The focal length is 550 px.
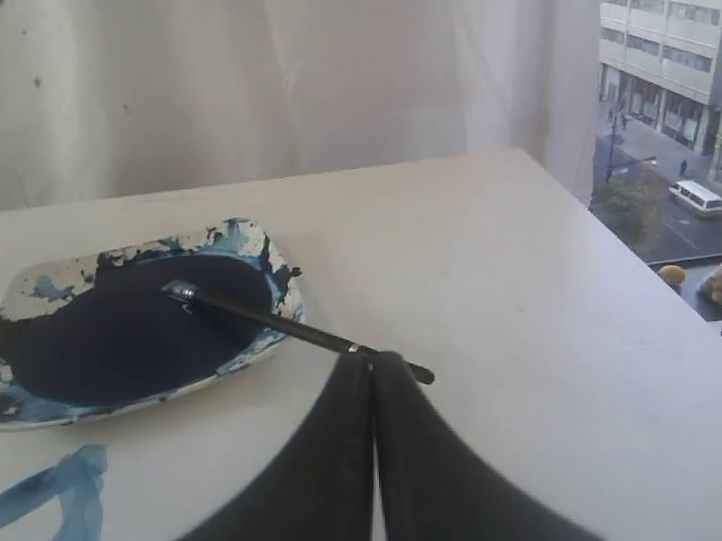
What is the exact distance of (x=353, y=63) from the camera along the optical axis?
2.487ft

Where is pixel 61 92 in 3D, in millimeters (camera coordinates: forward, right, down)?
(750, -399, -205)

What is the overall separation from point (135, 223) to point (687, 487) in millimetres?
597

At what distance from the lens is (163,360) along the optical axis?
0.414 metres

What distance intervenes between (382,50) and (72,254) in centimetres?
46.2

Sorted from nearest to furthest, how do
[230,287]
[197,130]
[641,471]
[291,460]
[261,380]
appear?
1. [291,460]
2. [641,471]
3. [261,380]
4. [230,287]
5. [197,130]

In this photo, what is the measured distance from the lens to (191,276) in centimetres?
52.3

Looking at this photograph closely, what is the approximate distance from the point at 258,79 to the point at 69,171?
30.4 centimetres

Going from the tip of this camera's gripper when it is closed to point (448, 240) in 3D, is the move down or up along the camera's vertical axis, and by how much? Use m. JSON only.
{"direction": "up", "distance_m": 0.039}

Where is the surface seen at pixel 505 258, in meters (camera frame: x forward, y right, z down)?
(0.509, 0.133, 0.011)

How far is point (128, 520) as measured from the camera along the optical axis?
0.304 metres

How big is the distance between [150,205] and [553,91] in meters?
0.572

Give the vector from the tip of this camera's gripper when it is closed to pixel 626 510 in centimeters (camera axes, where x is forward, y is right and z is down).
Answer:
(16.2, 13.3, 9.9)

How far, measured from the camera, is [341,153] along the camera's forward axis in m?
0.813

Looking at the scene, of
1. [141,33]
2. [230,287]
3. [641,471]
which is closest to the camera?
[641,471]

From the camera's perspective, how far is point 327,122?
79.1cm

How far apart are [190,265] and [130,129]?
33.3 centimetres

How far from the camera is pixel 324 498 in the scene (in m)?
0.068

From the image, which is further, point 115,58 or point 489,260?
point 115,58

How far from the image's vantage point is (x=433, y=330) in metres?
0.425

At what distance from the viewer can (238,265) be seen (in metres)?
0.531

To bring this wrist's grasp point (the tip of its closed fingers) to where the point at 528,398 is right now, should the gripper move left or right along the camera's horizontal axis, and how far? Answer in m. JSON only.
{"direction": "right", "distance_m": 0.105}

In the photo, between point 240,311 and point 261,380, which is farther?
point 240,311

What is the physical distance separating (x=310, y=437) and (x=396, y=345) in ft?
1.099

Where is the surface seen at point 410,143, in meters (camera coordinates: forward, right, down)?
(0.814, 0.073, -0.150)

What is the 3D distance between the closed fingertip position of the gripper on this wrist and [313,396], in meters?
0.265
